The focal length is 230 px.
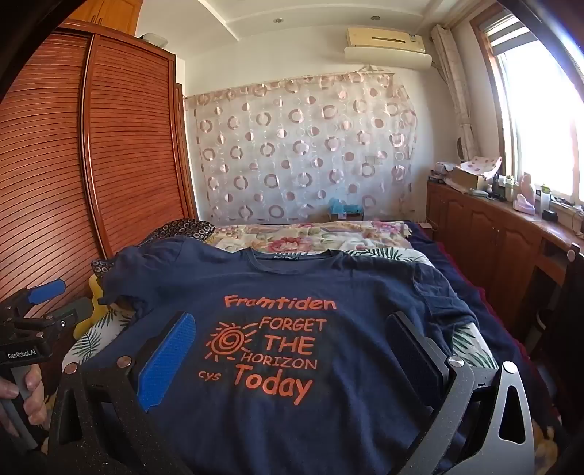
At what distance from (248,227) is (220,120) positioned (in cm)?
123.8

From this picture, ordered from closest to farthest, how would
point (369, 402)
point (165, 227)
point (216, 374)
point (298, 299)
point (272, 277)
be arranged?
point (369, 402)
point (216, 374)
point (298, 299)
point (272, 277)
point (165, 227)

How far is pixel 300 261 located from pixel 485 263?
131.2cm

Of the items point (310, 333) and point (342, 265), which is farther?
point (342, 265)

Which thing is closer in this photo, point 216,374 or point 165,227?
point 216,374

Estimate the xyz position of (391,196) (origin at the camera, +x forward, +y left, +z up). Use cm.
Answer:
(195.0, -93.6, 49.6)

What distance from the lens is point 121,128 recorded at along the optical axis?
71.9 centimetres

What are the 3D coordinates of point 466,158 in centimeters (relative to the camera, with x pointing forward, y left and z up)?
(146.0, -157.2, 81.6)

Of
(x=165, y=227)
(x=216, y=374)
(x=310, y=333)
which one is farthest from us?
(x=165, y=227)

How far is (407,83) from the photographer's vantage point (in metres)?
1.49

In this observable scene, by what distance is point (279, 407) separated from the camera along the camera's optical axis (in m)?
0.18

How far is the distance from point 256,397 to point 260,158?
6.828 feet

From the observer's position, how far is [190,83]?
1737 mm

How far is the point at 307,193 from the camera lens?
207.5cm

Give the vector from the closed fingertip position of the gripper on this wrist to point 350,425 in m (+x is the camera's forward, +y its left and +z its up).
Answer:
(0.026, -0.053, -0.126)

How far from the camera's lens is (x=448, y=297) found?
289 mm

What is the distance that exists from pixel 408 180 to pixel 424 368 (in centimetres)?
220.0

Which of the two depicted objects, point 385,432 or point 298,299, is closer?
point 385,432

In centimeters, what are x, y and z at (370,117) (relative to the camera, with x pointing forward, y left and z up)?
(169.9, -70.6, 118.3)

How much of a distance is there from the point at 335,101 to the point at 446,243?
1.56 m

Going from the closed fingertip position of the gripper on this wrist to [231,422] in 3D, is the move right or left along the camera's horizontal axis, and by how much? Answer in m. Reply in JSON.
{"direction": "left", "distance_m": 0.061}

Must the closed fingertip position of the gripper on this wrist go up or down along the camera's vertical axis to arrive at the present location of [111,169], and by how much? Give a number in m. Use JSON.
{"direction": "up", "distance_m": 0.386}

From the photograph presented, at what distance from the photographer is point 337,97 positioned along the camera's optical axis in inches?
65.80

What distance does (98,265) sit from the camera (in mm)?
352

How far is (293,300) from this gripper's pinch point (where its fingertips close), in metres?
0.23

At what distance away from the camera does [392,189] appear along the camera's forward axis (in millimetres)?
1925

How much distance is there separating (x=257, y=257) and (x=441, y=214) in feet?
5.89
